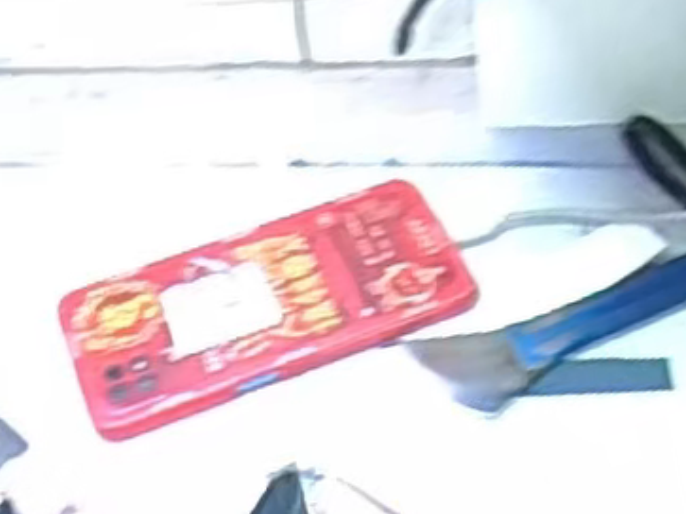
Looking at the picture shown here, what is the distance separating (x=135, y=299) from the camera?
524 millimetres

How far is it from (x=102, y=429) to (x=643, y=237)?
0.234 metres

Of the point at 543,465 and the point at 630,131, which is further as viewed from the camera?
the point at 630,131

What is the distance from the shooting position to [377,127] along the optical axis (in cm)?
58.9

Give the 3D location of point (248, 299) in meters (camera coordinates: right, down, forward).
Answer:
(-0.038, 0.017, 0.515)

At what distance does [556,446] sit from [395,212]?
12.9 centimetres

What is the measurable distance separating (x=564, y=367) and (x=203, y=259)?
0.151 m

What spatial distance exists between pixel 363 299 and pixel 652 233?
0.415 feet

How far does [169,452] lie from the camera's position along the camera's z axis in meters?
0.483

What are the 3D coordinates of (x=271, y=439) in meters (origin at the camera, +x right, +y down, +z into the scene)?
(-0.027, 0.069, 0.480)

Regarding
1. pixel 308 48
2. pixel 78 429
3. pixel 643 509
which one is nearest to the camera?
pixel 643 509

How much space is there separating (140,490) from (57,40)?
0.723 ft

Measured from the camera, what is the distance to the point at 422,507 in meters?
0.460

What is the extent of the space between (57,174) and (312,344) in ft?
0.576

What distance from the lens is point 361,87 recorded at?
0.556 meters

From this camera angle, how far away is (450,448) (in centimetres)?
47.7

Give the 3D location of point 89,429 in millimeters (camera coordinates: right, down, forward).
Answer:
(-98, 67, 499)

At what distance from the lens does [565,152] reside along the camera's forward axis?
0.576m

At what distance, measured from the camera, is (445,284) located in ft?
1.694

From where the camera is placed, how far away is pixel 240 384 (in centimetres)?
49.6

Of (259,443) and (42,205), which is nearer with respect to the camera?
(259,443)

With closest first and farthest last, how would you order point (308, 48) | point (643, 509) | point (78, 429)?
1. point (643, 509)
2. point (78, 429)
3. point (308, 48)

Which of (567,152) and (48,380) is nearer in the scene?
(48,380)
